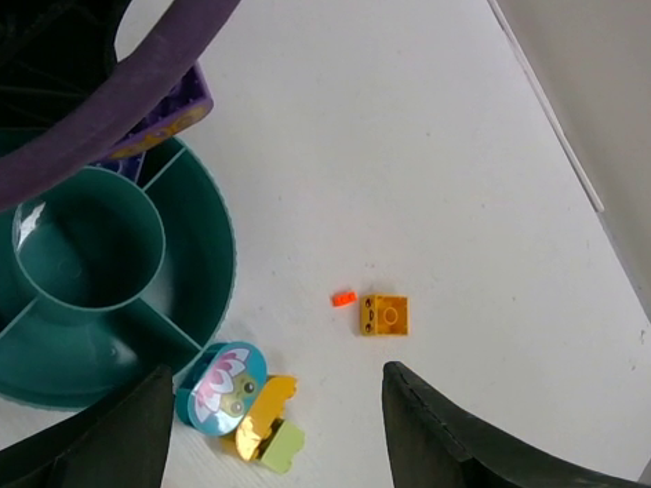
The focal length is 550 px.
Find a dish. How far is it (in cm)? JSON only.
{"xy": [218, 268], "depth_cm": 29.6}
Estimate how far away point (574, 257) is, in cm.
56.4
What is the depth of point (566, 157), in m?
0.573
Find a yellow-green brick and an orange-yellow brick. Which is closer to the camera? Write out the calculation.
Yellow-green brick: pixel (283, 448), depth ≈ 35.6 cm
Orange-yellow brick: pixel (384, 316), depth ≈ 41.6 cm
Compare the depths: 35.6 < 41.6
Closer: yellow-green brick
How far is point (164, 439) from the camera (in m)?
0.138
